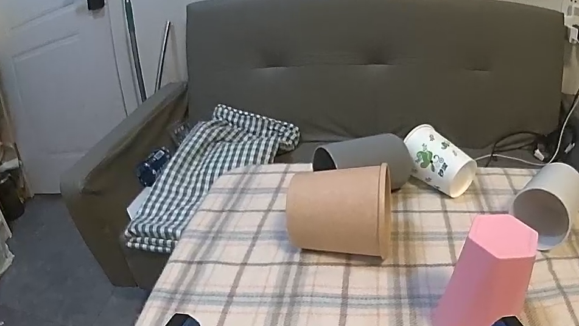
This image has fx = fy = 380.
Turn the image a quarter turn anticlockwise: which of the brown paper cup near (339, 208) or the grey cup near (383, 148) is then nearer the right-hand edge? The brown paper cup
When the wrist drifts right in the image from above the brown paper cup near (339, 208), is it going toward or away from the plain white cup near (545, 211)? Toward
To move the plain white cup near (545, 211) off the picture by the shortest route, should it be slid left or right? Right
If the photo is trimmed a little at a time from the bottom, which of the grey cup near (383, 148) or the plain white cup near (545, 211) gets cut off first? The plain white cup
